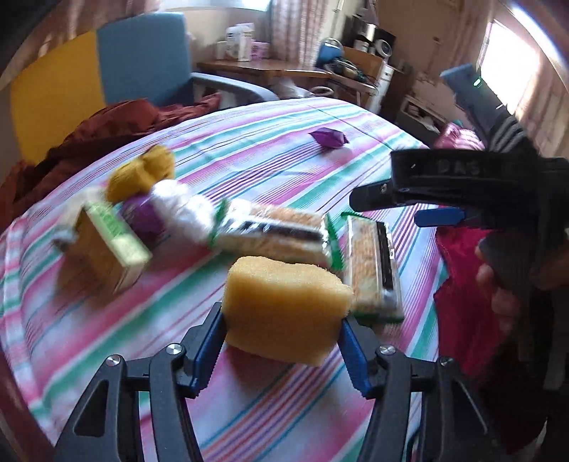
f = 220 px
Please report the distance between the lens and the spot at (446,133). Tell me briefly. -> I'd say 113.8 cm.
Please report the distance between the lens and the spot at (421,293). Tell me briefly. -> I'd say 18.0 cm.
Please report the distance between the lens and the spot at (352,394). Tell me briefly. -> I'd say 12.3 cm.
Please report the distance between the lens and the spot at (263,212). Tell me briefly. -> I'd say 19.0 cm.
